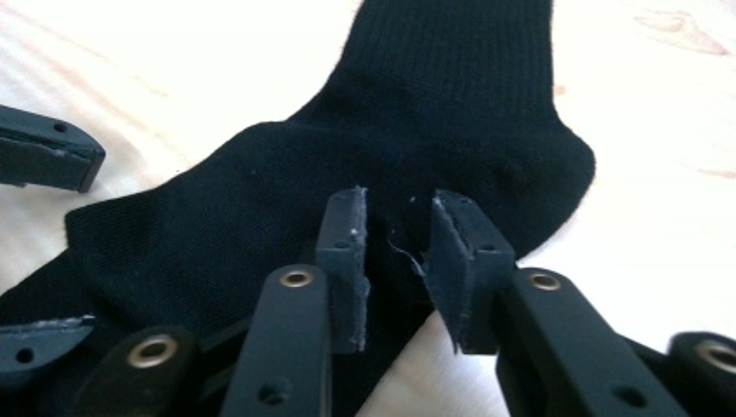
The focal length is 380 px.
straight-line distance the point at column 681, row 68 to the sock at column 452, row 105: 108 mm
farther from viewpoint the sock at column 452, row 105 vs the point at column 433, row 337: the sock at column 452, row 105
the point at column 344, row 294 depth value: 73 mm
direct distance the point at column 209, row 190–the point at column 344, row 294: 55 mm
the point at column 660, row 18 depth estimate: 167 mm
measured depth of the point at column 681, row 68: 153 mm
